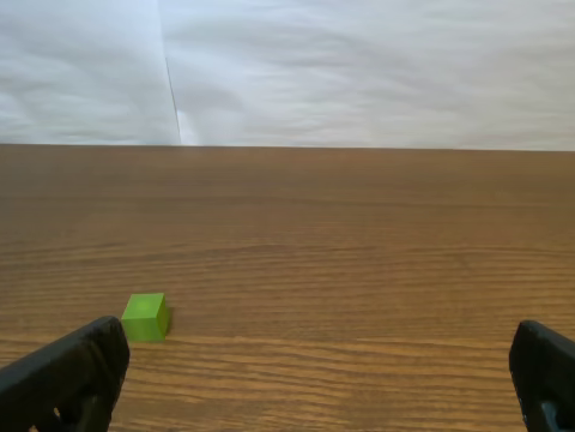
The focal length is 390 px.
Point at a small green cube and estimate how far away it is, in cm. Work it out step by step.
Position in the image: (146, 313)
Edges: (143, 294), (145, 339)
Span in the image = √((145 - 143)² + (339 - 294)²) = 45 px
Physical span ≈ 3.5 cm
Depth = focal length · physical span / span in the image = 390 · 3.5 / 45 = 30.3 cm
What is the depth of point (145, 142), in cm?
63.6
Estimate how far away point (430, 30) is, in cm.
53.4
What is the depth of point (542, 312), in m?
0.34
